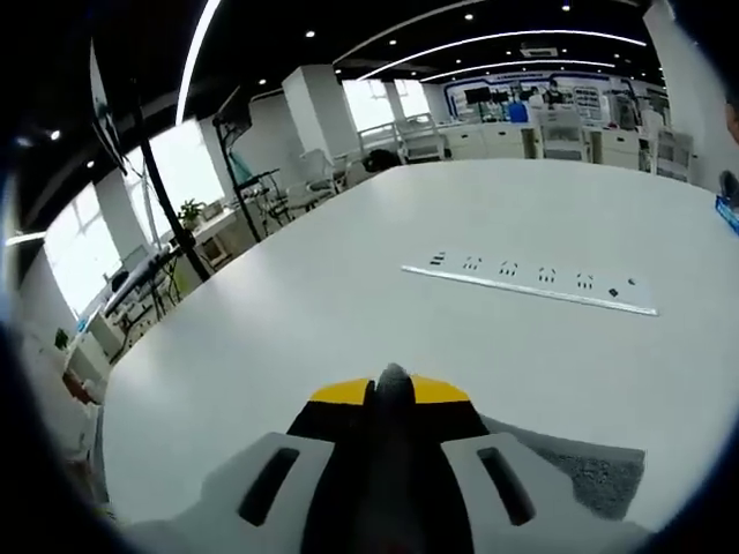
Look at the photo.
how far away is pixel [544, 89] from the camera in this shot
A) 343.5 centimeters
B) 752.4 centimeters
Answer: A) 343.5 centimeters
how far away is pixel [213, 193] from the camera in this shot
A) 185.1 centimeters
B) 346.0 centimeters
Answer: B) 346.0 centimeters
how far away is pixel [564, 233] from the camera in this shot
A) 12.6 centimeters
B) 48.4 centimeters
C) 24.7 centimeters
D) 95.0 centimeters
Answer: C) 24.7 centimeters
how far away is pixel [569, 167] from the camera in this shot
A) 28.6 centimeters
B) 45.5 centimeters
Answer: B) 45.5 centimeters
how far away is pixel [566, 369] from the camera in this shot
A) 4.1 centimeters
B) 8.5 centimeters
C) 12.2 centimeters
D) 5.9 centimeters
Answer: C) 12.2 centimeters
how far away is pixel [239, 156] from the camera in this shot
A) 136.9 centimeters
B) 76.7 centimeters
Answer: A) 136.9 centimeters
